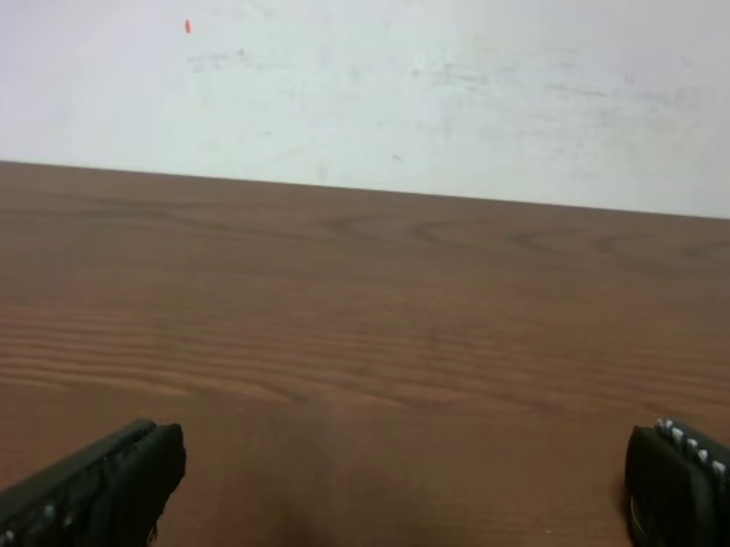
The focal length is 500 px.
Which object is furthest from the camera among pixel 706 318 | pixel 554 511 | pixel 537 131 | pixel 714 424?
pixel 537 131

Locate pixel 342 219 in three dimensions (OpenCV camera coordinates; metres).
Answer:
(-0.023, -0.059, 0.543)

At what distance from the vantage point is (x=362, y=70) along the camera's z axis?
0.53 m

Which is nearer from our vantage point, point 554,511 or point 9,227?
point 554,511

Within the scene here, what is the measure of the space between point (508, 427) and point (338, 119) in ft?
1.29

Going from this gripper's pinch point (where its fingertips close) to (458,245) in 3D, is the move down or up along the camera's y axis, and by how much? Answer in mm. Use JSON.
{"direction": "up", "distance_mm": 63}

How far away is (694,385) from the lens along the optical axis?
34.5 cm

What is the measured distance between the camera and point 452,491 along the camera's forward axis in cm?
27.0

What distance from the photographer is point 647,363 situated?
362 mm

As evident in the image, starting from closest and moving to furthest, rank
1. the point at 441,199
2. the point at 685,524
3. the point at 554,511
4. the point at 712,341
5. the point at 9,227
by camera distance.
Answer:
the point at 685,524 < the point at 554,511 < the point at 712,341 < the point at 9,227 < the point at 441,199

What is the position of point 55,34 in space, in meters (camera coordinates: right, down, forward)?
(-0.321, -0.249, 0.541)

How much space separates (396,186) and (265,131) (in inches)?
6.42

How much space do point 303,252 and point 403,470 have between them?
9.89 inches

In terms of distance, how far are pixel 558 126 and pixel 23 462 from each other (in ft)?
1.82

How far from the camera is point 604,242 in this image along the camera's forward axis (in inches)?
20.96

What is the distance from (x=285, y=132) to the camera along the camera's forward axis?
57.6 centimetres

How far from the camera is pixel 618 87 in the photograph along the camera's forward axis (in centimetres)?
52.1

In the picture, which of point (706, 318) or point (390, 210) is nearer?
point (706, 318)

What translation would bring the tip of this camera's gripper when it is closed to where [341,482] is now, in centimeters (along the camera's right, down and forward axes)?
(-2.0, 8.1, 17.9)

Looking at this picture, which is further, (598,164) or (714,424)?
(598,164)

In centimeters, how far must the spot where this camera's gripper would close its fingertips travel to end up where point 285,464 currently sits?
20.8

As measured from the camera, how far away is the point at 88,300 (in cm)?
40.4

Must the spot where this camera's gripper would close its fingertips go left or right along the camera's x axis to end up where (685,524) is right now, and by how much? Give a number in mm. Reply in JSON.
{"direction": "right", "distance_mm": 42}

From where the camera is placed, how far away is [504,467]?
284 mm

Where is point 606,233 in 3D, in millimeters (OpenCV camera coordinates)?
(281, -47, 551)

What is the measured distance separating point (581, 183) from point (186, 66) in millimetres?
470

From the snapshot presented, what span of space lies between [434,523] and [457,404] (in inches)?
3.36
